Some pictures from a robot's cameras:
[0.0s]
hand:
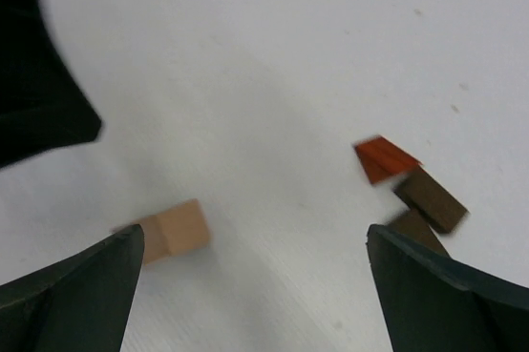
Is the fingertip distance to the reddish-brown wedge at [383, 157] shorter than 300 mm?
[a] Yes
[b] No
[a]
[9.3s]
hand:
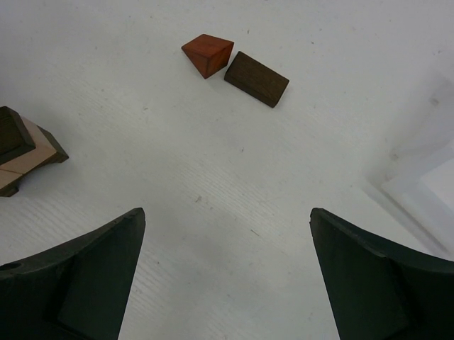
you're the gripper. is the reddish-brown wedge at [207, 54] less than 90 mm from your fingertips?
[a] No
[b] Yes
[a]
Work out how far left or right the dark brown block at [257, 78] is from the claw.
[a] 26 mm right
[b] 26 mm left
[a]
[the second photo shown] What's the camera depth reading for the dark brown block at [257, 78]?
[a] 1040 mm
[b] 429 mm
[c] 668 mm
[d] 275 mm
[d]
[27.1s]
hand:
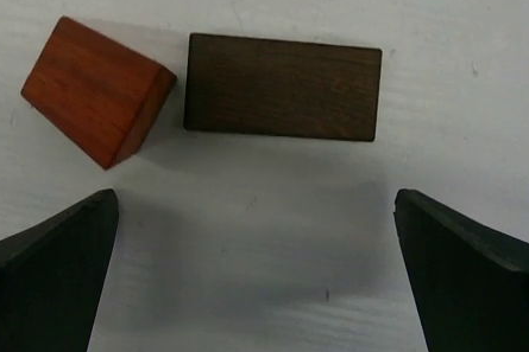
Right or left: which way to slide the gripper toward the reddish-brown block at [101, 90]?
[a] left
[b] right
[a]
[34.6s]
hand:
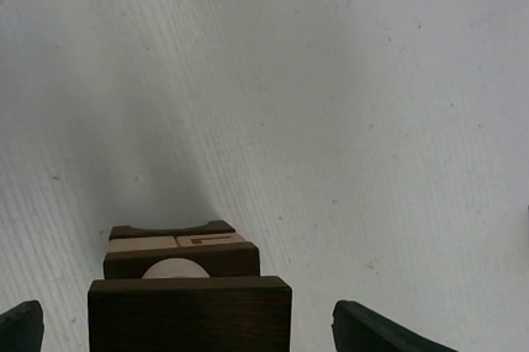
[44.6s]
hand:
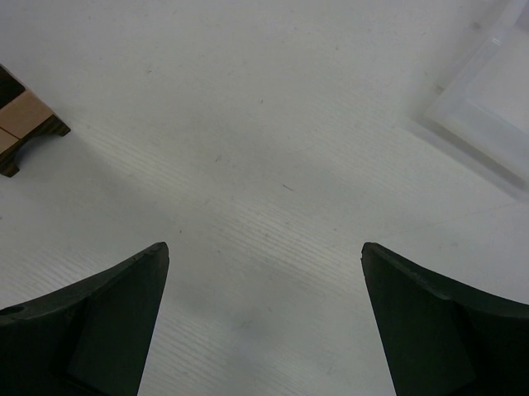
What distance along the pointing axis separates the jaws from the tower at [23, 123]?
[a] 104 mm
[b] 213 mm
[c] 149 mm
[a]
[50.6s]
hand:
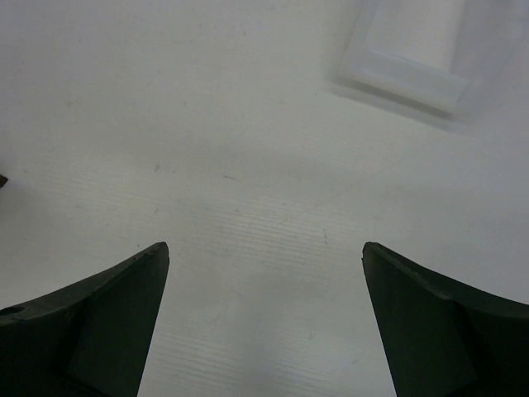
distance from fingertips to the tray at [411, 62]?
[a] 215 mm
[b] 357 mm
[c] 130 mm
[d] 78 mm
[a]
